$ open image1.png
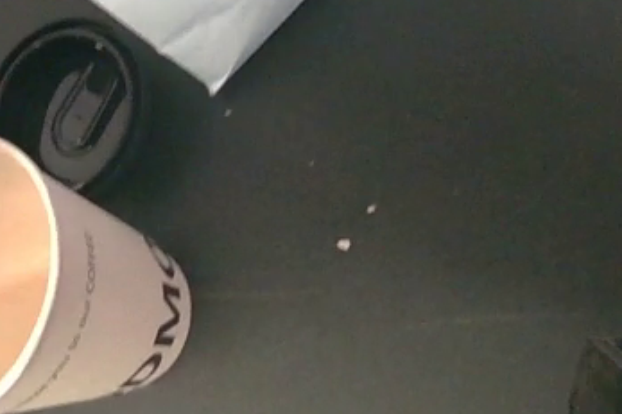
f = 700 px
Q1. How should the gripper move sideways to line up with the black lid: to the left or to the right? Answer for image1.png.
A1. left

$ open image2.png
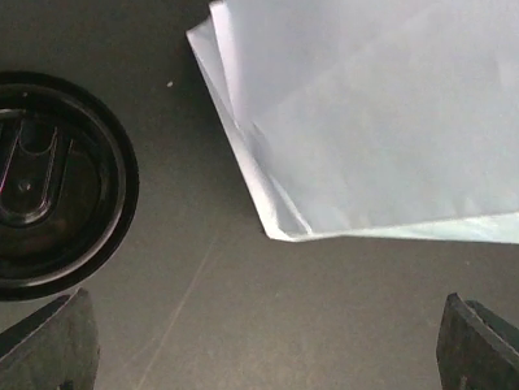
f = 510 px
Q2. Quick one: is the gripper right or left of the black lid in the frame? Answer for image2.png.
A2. right

